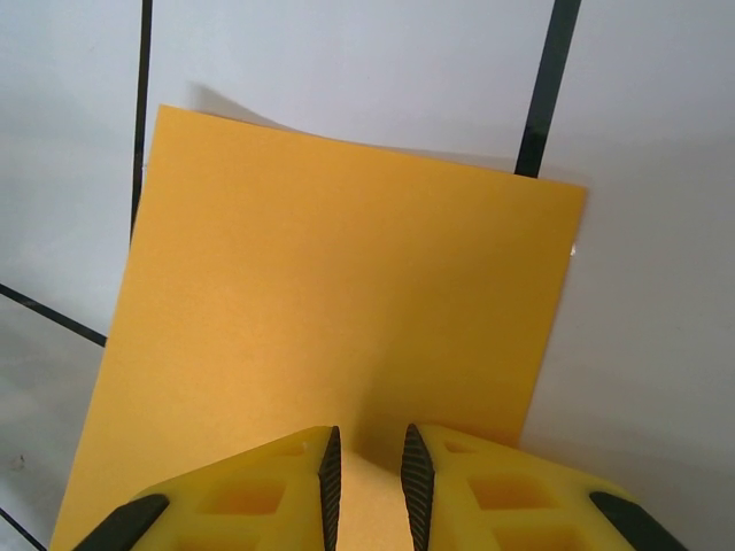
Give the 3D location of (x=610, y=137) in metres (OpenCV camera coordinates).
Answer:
(0.038, -0.022, 0.070)

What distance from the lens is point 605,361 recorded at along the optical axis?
74 millimetres

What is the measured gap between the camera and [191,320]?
0.116 metres

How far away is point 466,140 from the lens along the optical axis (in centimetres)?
8.0

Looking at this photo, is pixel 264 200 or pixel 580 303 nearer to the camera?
pixel 580 303

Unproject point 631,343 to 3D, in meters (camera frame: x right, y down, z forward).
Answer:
(0.042, 0.010, 0.072)

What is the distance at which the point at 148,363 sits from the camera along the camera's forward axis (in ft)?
0.407

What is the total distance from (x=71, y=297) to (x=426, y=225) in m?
0.124

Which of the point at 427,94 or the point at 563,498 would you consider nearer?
the point at 563,498

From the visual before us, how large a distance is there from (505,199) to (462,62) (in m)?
0.025

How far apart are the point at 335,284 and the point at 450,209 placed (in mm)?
29

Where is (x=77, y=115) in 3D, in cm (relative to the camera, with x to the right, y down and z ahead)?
(-8.5, -4.8, 13.1)

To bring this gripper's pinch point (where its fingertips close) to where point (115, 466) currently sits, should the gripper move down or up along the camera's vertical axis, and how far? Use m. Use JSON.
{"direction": "down", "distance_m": 0.022}

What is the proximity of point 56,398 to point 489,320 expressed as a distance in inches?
6.15

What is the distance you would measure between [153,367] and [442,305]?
0.277ft

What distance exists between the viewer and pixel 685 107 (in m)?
0.065

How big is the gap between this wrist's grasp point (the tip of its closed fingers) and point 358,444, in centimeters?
0.7

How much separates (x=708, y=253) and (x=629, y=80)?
0.028 m

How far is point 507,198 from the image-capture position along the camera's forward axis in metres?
0.078

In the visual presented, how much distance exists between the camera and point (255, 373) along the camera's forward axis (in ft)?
0.355

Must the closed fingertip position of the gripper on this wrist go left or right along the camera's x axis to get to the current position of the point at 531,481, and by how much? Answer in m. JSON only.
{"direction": "right", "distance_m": 0.023}

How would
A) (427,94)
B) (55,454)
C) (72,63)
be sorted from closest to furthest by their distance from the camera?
(427,94)
(72,63)
(55,454)

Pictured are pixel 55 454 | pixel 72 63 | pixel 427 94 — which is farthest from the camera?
pixel 55 454

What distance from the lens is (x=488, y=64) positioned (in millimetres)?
77

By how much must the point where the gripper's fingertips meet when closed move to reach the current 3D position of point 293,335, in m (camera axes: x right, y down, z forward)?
(-0.019, -0.022, 0.009)

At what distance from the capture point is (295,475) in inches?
2.70

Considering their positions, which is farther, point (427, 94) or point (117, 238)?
point (117, 238)
